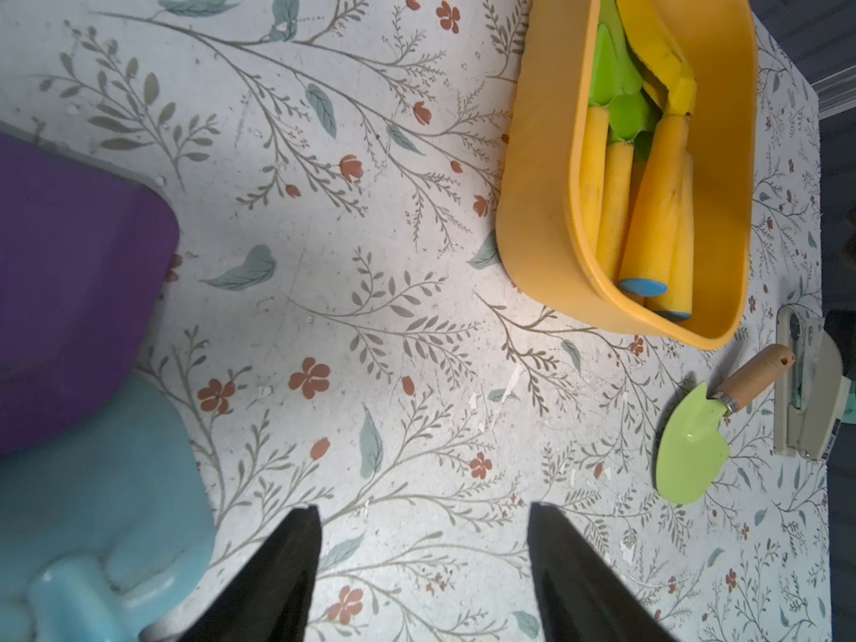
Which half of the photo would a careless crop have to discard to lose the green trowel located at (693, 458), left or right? right
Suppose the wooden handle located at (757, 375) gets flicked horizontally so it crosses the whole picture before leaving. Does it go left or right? left
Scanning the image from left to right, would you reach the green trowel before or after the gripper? after
